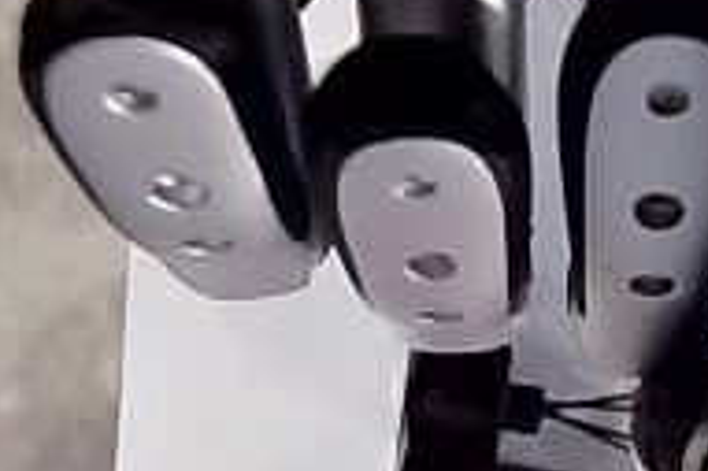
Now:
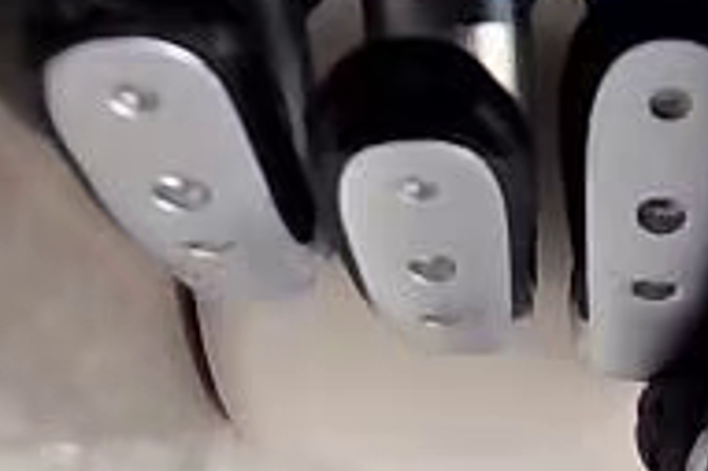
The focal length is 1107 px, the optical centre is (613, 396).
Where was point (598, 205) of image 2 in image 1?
on the gripper
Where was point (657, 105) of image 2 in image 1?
on the gripper
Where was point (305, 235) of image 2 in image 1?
on the gripper
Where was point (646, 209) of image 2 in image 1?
on the gripper
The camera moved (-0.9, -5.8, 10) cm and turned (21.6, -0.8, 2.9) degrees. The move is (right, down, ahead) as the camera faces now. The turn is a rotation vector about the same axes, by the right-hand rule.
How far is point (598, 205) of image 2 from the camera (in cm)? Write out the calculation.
Same point in image 1: it moves with the camera, so can't triangulate
Depth by eye: about 9.3 cm
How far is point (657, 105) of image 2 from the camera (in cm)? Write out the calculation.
Same point in image 1: it moves with the camera, so can't triangulate
Depth by eye: about 8.2 cm
